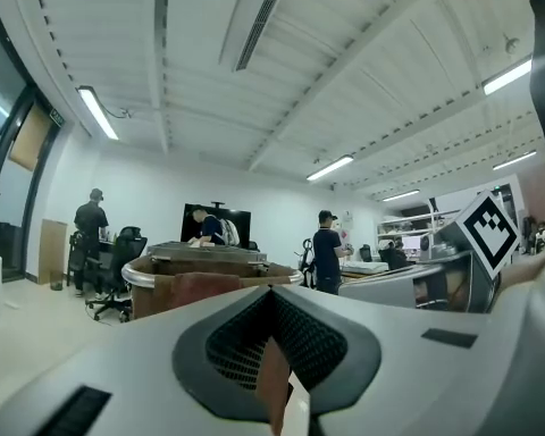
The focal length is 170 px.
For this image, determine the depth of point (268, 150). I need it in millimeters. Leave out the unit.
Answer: 2963
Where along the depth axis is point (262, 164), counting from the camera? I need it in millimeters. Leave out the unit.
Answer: 3969
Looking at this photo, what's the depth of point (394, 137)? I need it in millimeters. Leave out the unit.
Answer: 2469
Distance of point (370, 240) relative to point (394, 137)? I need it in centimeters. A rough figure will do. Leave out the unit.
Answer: 404
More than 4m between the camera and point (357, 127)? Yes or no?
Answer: No.
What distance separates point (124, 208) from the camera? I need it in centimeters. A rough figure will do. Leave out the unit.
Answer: 265
